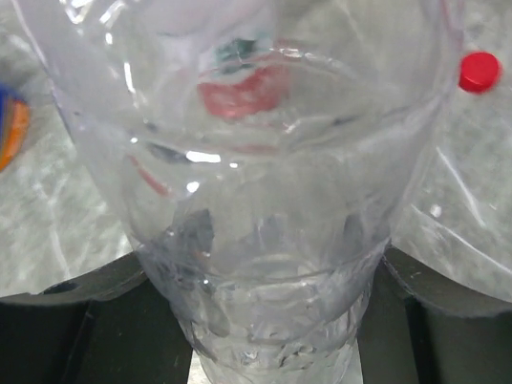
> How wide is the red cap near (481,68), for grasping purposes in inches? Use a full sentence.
Width-wise, the red cap near (481,68) comes in at 1.2 inches.
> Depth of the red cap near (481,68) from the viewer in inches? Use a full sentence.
Seen from the camera, the red cap near (481,68) lies at a depth of 10.9 inches.
